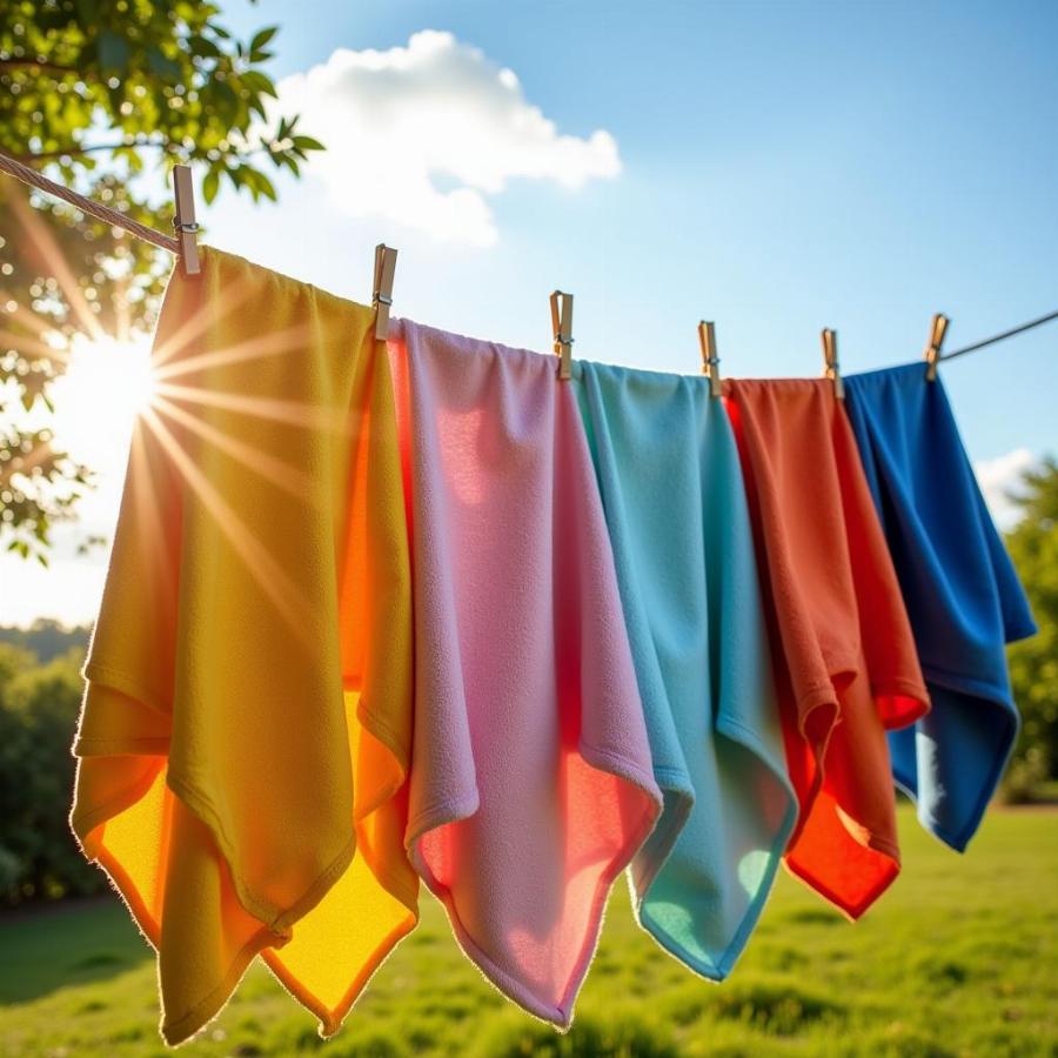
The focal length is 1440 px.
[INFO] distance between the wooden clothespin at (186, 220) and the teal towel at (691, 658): 51.8 cm
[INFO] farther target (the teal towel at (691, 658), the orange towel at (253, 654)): the teal towel
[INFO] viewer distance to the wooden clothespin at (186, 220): 102.2 cm
